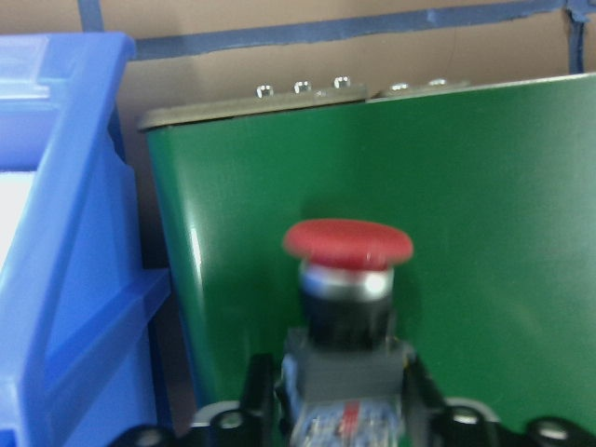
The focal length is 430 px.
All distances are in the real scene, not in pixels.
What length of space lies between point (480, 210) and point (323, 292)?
0.080 meters

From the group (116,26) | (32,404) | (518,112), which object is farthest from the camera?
(116,26)

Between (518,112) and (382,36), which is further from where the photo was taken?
(382,36)

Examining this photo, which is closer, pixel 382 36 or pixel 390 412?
pixel 390 412

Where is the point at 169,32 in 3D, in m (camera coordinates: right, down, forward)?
(-0.063, -0.093, 0.208)

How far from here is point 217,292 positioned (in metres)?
0.158

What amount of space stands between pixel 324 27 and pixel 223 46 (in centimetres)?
5.1

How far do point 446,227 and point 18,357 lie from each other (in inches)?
5.49

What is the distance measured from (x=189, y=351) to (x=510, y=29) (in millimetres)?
221

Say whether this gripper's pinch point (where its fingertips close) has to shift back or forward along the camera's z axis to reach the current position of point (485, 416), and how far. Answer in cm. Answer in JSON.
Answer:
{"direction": "back", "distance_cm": 4.9}

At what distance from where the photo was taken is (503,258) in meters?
0.168

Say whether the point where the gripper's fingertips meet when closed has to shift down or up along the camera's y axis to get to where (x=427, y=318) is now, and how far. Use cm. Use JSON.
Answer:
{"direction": "up", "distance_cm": 2.1}

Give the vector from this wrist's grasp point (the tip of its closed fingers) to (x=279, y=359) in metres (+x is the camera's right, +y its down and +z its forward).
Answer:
(-0.020, -0.007, 0.002)

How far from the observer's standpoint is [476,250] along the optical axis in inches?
6.56

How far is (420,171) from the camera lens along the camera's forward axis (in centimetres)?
16.1

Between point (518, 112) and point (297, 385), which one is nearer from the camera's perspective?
point (297, 385)

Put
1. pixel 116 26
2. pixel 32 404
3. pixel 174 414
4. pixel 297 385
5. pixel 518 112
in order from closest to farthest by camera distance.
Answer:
pixel 32 404
pixel 297 385
pixel 518 112
pixel 116 26
pixel 174 414

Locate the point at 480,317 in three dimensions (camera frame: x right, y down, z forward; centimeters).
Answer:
(7.1, 3.6, 17.0)

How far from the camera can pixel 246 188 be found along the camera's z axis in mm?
155

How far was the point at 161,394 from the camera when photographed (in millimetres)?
229

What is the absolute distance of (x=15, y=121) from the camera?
14.9 cm

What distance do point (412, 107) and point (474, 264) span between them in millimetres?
64

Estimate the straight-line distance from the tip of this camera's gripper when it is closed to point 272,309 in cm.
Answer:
3.5

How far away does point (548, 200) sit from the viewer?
16.7cm

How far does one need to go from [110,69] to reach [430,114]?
117 millimetres

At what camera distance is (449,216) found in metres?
0.164

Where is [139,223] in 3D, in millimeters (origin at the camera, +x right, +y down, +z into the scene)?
(-81, -1, 216)
